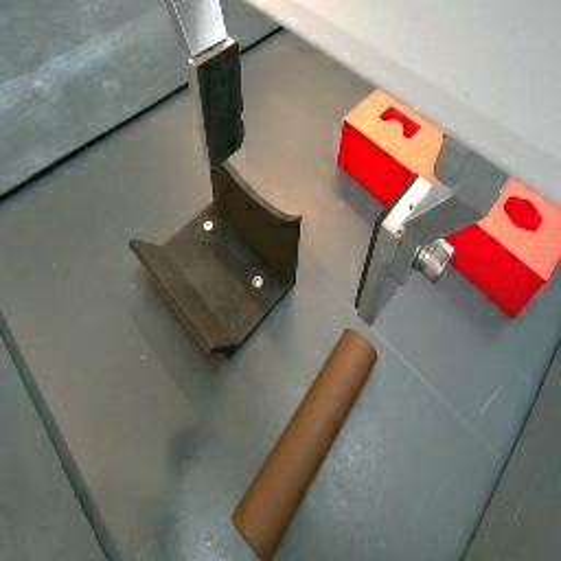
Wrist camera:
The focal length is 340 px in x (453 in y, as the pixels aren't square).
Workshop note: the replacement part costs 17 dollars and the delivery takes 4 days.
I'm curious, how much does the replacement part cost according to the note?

17 dollars

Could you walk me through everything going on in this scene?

Two metal gripper fingers with dark pads reach down over a grey work surface. Below them are a dark cradle-like piece with two screws showing and a brown cylinder lying on its side. A red block with a lighter orange top and shaped cut-outs sits partly hidden behind one of the fingers.

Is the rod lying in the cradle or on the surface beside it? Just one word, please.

Surface

Between point [285, 463] and the fixture seen at [220, 275], which is further from where the shot was taken? Tell me briefly.

The fixture seen at [220, 275] is the more distant one.

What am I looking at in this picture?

A close view of a gripper's two fingers above a grey surface with a brown cylinder, a dark curved cradle and a red block with an orange top.

